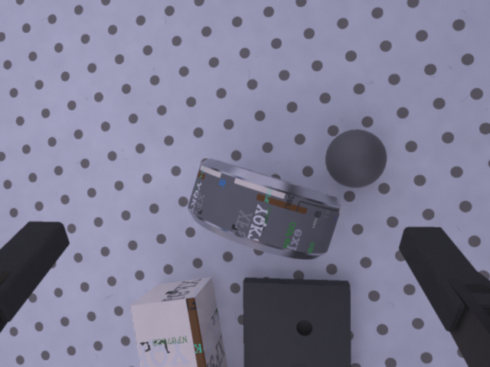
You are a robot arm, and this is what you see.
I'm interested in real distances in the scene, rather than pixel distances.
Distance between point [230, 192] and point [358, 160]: 83 millimetres
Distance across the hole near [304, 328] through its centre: 11 millimetres
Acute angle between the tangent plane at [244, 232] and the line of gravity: 85°
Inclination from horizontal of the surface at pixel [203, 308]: 90°
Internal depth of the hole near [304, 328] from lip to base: 7 millimetres
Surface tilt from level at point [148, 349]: 0°
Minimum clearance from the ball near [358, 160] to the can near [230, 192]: 11 millimetres
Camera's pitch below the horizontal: 82°
